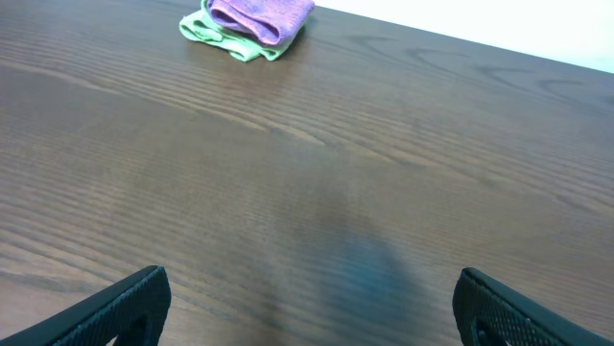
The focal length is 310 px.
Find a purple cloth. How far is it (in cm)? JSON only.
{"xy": [267, 18], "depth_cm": 37.0}
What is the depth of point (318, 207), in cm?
26.5
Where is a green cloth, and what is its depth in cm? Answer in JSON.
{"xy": [201, 30], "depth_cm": 39.3}
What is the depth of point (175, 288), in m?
0.206
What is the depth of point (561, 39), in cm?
52.4
